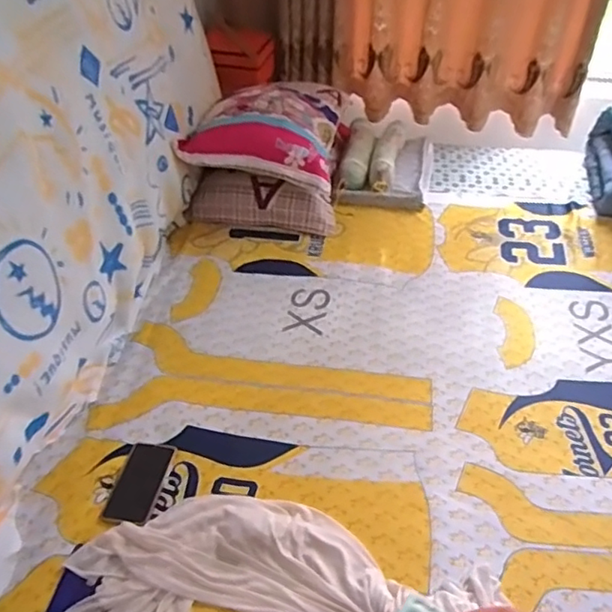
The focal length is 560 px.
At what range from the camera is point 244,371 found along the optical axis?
122.6 centimetres

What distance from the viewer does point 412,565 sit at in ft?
2.752

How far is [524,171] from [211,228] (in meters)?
1.089

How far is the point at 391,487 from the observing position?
3.166 feet

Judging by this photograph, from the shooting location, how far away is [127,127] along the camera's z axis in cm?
133.6

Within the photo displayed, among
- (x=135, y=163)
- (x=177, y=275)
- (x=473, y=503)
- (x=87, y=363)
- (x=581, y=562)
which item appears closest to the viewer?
(x=581, y=562)

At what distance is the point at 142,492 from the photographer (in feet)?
3.219

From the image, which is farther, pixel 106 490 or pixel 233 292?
pixel 233 292

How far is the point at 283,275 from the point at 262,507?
27.07 inches

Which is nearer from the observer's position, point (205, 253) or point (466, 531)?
point (466, 531)

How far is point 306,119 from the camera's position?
1689 mm

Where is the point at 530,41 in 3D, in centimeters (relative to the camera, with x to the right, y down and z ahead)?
(92.0, -103.7, 241.0)

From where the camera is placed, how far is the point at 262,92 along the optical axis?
5.709 ft

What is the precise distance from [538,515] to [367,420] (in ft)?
1.202

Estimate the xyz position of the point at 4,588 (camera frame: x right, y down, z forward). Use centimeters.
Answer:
(-46.8, 44.6, 86.1)

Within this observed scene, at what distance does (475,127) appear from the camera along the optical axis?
2.552m

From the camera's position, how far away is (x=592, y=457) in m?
1.007

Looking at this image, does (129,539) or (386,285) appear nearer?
(129,539)

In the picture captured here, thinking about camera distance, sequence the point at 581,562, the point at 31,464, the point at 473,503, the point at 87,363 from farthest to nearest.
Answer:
1. the point at 87,363
2. the point at 31,464
3. the point at 473,503
4. the point at 581,562

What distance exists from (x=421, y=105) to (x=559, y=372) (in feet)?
5.613

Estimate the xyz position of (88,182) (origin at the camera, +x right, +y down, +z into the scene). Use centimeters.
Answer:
(-41.0, -22.1, 118.0)

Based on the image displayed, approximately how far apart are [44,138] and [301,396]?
64.3cm

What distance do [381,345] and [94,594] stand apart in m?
0.748
